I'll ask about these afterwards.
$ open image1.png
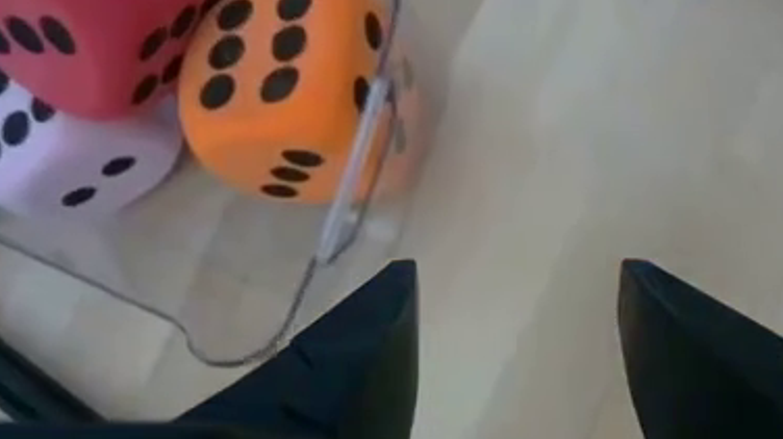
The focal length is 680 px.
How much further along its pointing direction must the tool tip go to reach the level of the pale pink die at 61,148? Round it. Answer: 9 inches
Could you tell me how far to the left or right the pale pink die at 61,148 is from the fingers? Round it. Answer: Left 8 inches
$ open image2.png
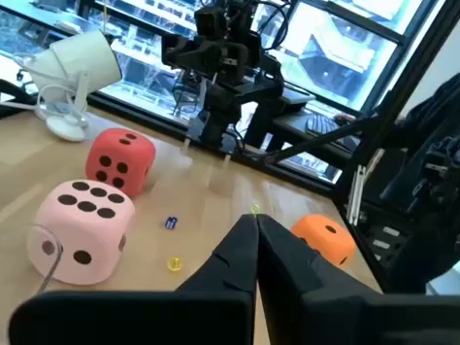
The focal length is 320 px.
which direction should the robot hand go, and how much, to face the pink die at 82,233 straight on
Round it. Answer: Left 6 inches / down 4 inches
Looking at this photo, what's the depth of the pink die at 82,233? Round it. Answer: 11 inches
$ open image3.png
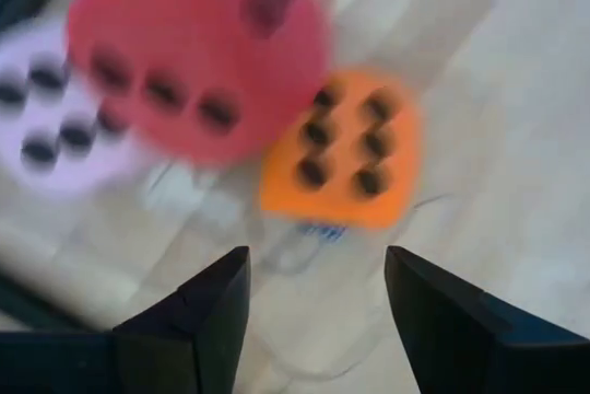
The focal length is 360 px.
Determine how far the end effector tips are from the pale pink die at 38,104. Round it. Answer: 7 inches
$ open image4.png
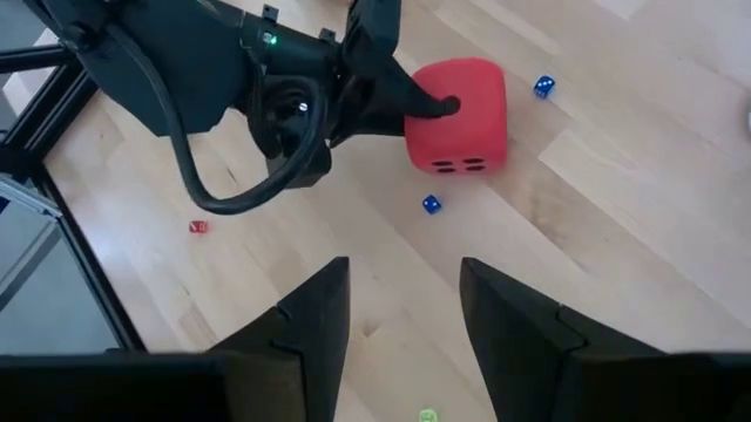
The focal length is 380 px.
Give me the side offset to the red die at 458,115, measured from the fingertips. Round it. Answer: Right 2 inches
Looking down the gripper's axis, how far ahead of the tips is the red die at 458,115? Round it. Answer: 8 inches
